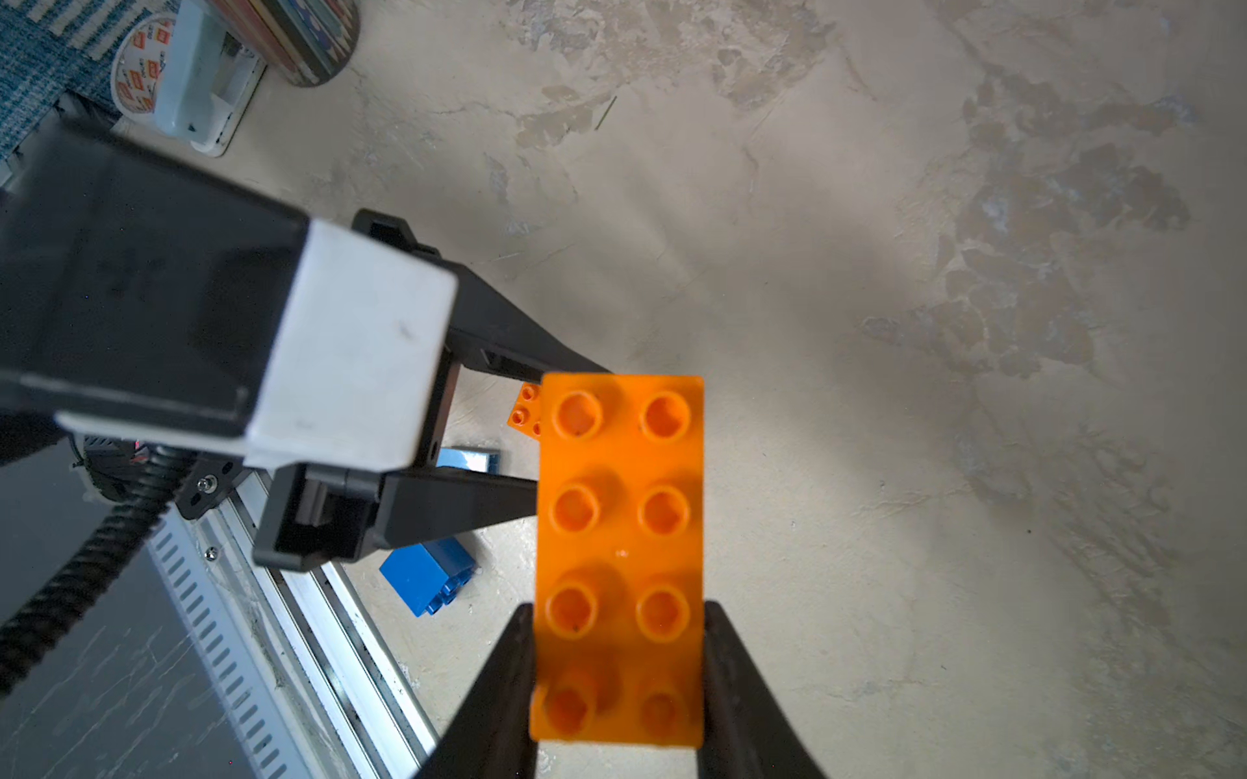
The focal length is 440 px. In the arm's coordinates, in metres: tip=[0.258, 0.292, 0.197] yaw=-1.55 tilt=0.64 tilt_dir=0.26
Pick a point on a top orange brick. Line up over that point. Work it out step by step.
Top orange brick: pixel (621, 513)
Going straight down, the gripper lands at: (619, 636)
Gap right in the picture ≈ 0.003 m
Gap up in the picture ≈ 0.026 m
Picture right, in the arm's axes = (cos(yaw), sin(yaw)) = (cos(-1.55), sin(-1.55)) = (0.021, -1.000)
Picture up, in the arm's axes = (-sin(yaw), cos(yaw)) = (1.000, 0.021)
Move = gap right × picture right + gap up × picture up = 0.003 × (0.021, -1.000) + 0.026 × (1.000, 0.021) = (0.026, -0.002) m
Target = tip + move = (0.258, 0.292) + (0.026, -0.002) = (0.284, 0.290) m
Distance to move = √(0.026² + (-0.002)²) = 0.026 m
Lined up to begin with (within 0.02 m)? 0.026 ≥ 0.02, so no
